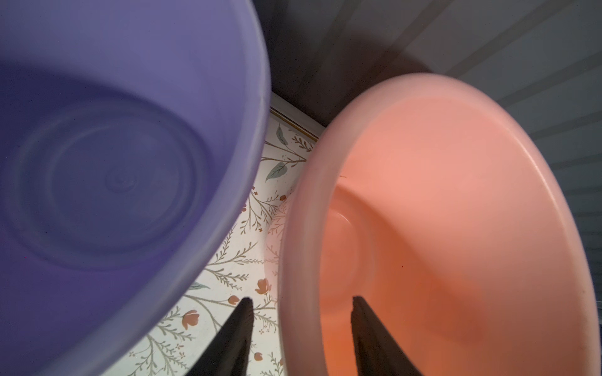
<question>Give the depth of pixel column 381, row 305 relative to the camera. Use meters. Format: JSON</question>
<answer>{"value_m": 0.248}</answer>
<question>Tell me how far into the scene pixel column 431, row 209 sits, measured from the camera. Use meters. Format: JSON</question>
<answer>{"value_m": 0.209}</answer>
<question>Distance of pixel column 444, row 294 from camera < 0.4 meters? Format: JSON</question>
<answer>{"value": true}</answer>
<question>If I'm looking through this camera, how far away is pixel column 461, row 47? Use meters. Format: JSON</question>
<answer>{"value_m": 0.176}</answer>
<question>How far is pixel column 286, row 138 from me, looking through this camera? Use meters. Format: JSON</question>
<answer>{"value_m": 0.281}</answer>
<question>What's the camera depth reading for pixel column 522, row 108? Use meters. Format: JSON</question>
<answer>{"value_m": 0.198}</answer>
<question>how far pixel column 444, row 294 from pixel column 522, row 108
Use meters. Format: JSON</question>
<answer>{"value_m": 0.181}</answer>
